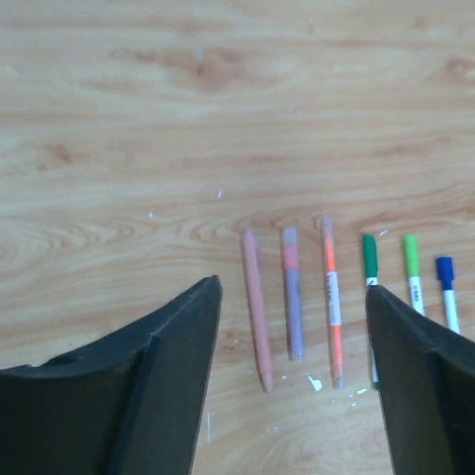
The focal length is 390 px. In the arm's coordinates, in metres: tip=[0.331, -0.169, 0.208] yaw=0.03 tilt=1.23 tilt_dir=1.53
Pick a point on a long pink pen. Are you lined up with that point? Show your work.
Long pink pen: pixel (252, 272)
Spot straight below the gripper: (247, 339)
Error right in the image ≈ 0.001 m
Error up in the image ≈ 0.057 m
Image right, in the arm's axes = (cos(yaw), sin(yaw)) = (cos(0.03), sin(0.03)) = (1.000, 0.030)
Image up, in the arm's axes = (-sin(yaw), cos(yaw)) = (-0.030, 1.000)
Move = error right × image right + error up × image up = 0.001 × (1.000, 0.030) + 0.057 × (-0.030, 1.000) = (-0.001, 0.057) m
Goal = tip + move = (0.331, -0.169) + (-0.001, 0.057) = (0.330, -0.112) m
Length of the move = √((-0.001)² + 0.057²) = 0.057 m
Lined up (within 0.02 m)? 0.057 ≥ 0.02, so no
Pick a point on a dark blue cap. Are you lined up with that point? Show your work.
Dark blue cap: pixel (443, 262)
Spot straight below the gripper: (247, 339)
Error right in the image ≈ 0.187 m
Error up in the image ≈ 0.081 m
Image right, in the arm's axes = (cos(yaw), sin(yaw)) = (cos(0.03), sin(0.03)) = (1.000, 0.030)
Image up, in the arm's axes = (-sin(yaw), cos(yaw)) = (-0.030, 1.000)
Move = error right × image right + error up × image up = 0.187 × (1.000, 0.030) + 0.081 × (-0.030, 1.000) = (0.185, 0.087) m
Goal = tip + move = (0.331, -0.169) + (0.185, 0.087) = (0.516, -0.082) m
Length of the move = √(0.185² + 0.087²) = 0.204 m
Lined up (within 0.02 m)? 0.204 ≥ 0.02, so no
